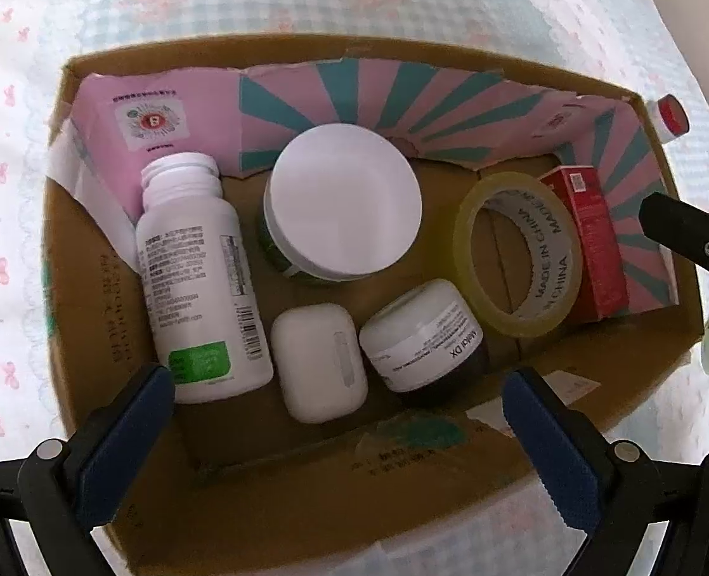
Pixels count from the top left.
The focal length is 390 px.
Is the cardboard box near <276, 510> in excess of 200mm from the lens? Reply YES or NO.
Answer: NO
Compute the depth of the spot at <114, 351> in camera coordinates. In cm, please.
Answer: 13.1cm
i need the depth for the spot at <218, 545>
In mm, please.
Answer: 111mm
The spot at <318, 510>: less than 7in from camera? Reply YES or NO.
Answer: YES
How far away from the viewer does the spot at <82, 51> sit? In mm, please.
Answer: 199mm
